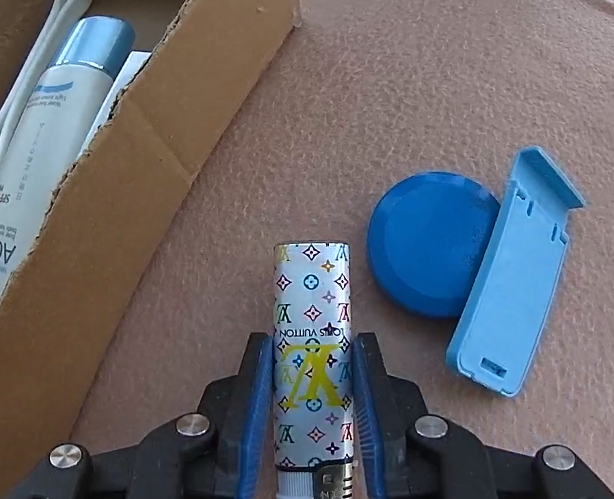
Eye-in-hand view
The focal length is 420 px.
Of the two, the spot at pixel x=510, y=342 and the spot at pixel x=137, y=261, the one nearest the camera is the spot at pixel x=510, y=342.
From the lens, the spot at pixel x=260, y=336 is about 0.116 meters away.
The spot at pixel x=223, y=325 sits 0.145 meters from the camera.
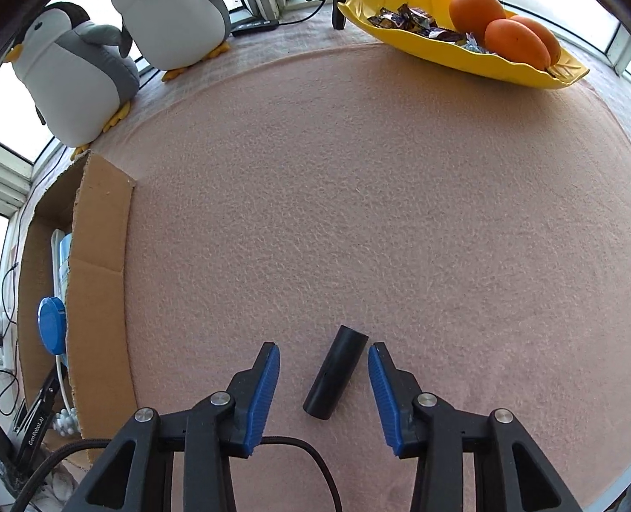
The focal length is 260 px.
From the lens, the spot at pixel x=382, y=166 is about 0.166 meters away.
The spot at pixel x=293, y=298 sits 0.153 meters from the camera.
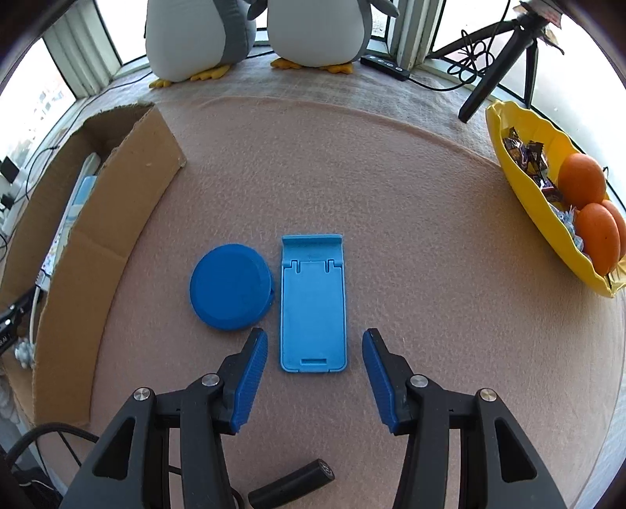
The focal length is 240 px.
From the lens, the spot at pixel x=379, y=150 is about 0.172 meters away.
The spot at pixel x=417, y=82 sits 0.213 meters from the camera.
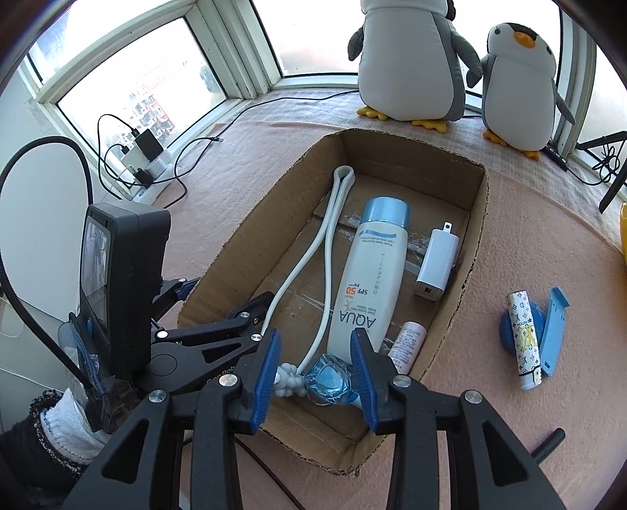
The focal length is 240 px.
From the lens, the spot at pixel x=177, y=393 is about 0.096 meters away.
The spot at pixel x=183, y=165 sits 0.420 meters from the camera.
